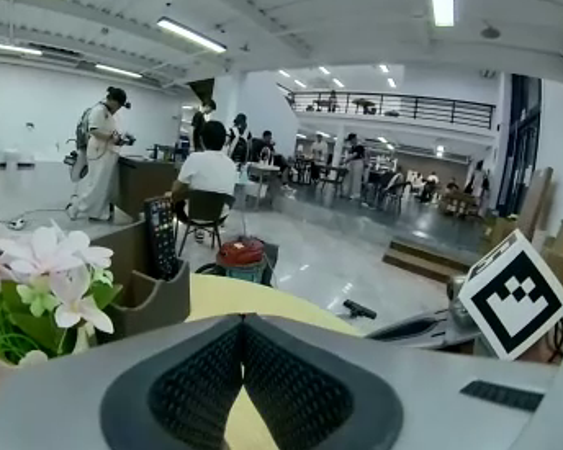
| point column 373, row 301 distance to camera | 2.20 metres |
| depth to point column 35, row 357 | 0.11 metres |
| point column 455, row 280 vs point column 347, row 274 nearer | Point column 455, row 280 |
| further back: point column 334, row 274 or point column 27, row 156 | Point column 27, row 156 |
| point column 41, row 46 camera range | 2.69 metres |
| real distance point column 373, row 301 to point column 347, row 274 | 0.50 metres |
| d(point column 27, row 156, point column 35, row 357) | 6.40 metres |
